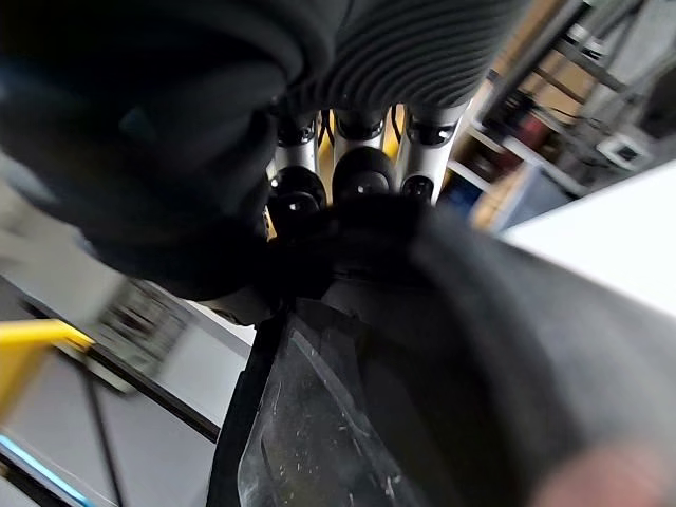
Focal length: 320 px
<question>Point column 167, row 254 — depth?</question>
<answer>67 millimeters.</answer>
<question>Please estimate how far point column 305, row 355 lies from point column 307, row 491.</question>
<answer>32 millimeters.</answer>
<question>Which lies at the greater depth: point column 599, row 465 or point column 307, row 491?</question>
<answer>Point column 307, row 491.</answer>
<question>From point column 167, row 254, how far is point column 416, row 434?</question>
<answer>61 millimeters.</answer>
